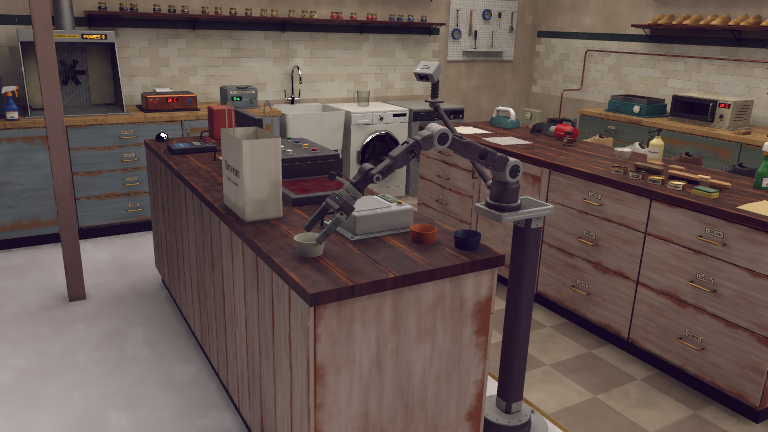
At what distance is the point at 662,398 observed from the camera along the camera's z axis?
9.209ft

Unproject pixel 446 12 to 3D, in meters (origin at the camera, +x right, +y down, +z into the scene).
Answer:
(0.638, -2.077, 6.280)

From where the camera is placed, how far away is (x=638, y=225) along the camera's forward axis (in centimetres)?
294.6

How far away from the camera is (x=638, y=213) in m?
2.94

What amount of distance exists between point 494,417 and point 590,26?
496.3 cm

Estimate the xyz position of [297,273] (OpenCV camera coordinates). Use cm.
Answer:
(-24.8, 16.5, 176.7)

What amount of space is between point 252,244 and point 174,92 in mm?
3181

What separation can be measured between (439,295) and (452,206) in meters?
2.39

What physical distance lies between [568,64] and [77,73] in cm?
471.9

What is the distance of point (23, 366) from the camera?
289.8 cm

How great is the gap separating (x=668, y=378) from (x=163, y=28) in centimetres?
439.4

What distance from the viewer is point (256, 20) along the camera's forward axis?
17.512 feet

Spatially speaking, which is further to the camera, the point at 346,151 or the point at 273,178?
the point at 346,151

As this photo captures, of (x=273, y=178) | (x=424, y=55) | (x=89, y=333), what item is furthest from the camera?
(x=424, y=55)

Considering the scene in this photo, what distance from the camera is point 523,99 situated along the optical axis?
7.12 metres

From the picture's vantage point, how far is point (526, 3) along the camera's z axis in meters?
6.76

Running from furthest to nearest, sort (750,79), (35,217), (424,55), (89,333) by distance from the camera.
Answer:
(424,55) > (750,79) > (35,217) > (89,333)

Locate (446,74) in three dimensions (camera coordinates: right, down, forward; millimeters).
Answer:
(659, -1492, 6487)

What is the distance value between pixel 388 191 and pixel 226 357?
3468 mm

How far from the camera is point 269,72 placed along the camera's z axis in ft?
18.11

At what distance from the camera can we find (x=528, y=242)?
2251 mm

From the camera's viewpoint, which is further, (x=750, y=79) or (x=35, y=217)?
(x=750, y=79)

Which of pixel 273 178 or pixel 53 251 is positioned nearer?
pixel 273 178
